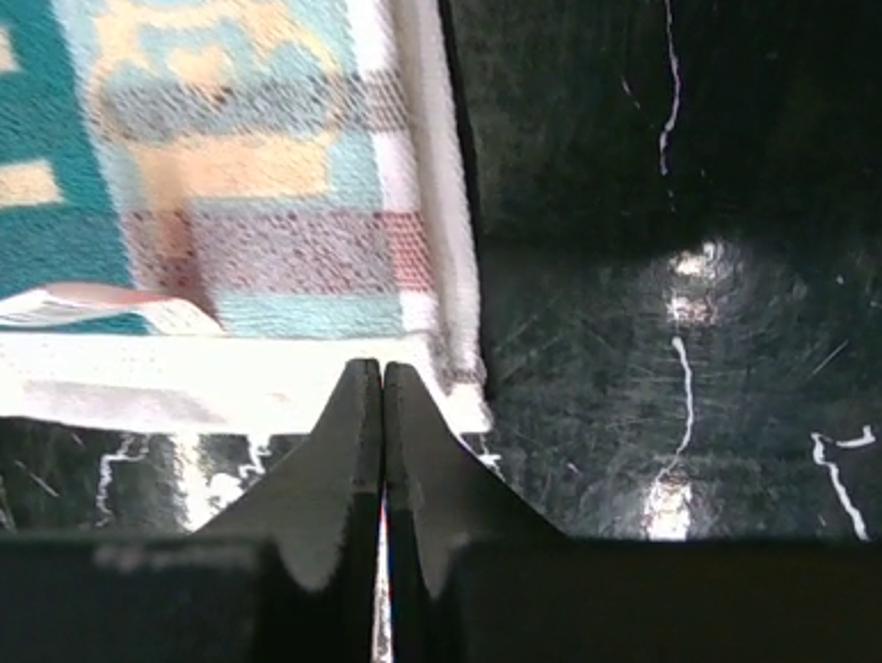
how far ahead of the gripper tips is the towel at pixel (55,110) along its axis
Measure in centimeters. Digits only. 5.8
How far would the fingers have to move in a straight line to touch the white care label at pixel (67,302) (centimeters)? Digits only. 8.6
Is the towel at pixel (55,110) sitting left or right of the fingertips? left
